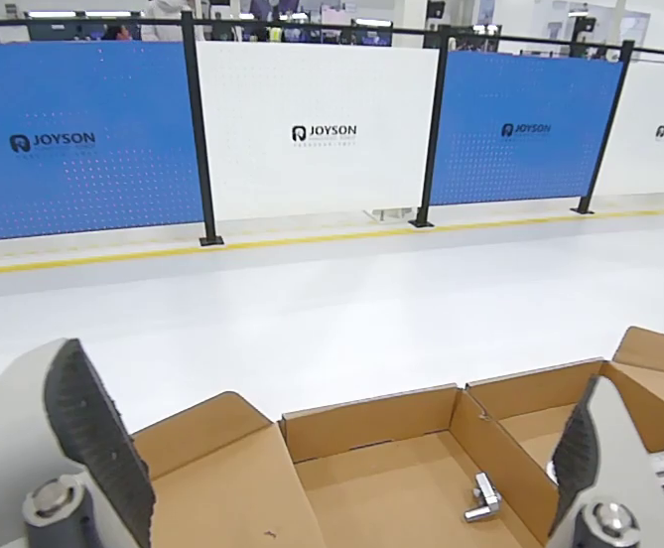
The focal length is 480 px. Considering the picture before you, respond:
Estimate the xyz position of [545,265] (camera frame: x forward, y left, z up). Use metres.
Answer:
(2.830, -1.259, 0.052)

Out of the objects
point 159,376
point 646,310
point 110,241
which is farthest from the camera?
point 110,241

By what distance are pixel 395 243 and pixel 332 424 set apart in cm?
263.8

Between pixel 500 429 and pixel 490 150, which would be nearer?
pixel 500 429

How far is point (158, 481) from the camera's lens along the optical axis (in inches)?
16.61

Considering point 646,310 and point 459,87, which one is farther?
point 459,87

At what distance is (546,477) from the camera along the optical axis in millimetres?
406

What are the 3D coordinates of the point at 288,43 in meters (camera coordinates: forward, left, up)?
(2.802, 0.238, 1.245)

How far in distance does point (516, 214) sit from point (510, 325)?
1797mm

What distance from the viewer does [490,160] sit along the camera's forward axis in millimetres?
3434

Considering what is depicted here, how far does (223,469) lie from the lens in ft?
1.364

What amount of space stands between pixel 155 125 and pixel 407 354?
6.009 ft

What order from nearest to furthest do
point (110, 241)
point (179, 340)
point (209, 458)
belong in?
1. point (209, 458)
2. point (179, 340)
3. point (110, 241)

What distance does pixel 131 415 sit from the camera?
152.9 centimetres

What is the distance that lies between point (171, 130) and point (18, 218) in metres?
0.963

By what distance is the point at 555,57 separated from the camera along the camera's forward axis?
326.9 cm

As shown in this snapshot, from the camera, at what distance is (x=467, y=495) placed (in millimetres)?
455

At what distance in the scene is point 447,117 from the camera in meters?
3.201

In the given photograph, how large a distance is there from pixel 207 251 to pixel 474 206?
2.018 metres

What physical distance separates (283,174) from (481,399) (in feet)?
8.584

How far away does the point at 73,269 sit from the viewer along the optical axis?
254.8 cm

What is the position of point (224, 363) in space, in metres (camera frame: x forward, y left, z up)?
(1.811, 0.413, -0.343)

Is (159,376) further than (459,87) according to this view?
No
